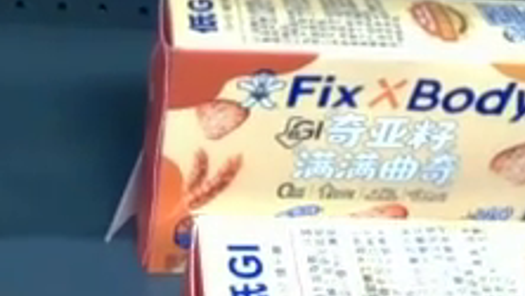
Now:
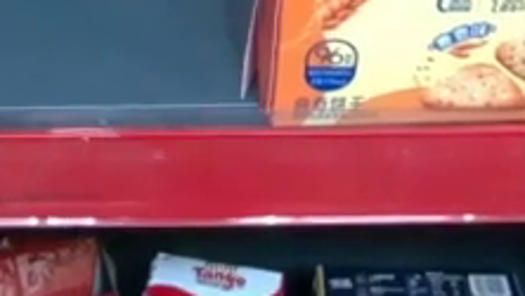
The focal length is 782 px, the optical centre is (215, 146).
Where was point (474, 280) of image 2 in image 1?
out of view
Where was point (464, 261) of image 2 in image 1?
out of view
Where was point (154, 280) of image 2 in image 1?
out of view
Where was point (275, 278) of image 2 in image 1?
out of view
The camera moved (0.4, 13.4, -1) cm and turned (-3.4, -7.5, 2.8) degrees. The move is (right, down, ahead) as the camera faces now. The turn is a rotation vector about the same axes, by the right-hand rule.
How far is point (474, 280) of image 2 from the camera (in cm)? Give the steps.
Match in image 1: out of view, so can't triangulate
Estimated depth: about 60.3 cm
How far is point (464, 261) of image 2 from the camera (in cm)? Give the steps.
Match in image 1: out of view, so can't triangulate
Estimated depth: about 63.0 cm
